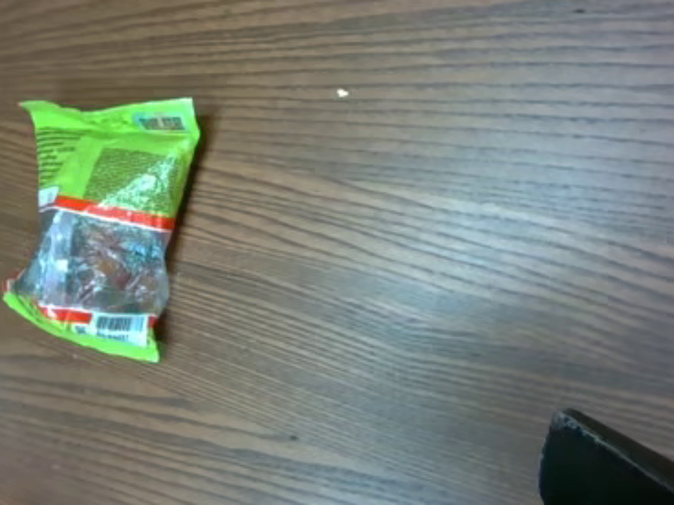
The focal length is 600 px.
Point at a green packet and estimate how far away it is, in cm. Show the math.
Location: (116, 152)
Endpoints: (88, 346), (111, 109)
Span in pixels = √((111 - 88)² + (346 - 109)²) = 238 px
True span ≈ 16.5 cm
Depth = focal length · true span / span in pixels = 600 · 16.5 / 238 = 41.6 cm
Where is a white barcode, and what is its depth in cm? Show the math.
Location: (116, 326)
Endpoints: (92, 328), (147, 330)
Span in pixels = √((147 - 92)² + (330 - 328)²) = 55 px
True span ≈ 3.9 cm
Depth = focal length · true span / span in pixels = 600 · 3.9 / 55 = 42.5 cm
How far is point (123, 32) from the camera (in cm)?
44.6
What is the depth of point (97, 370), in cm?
43.1
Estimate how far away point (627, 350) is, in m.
0.30
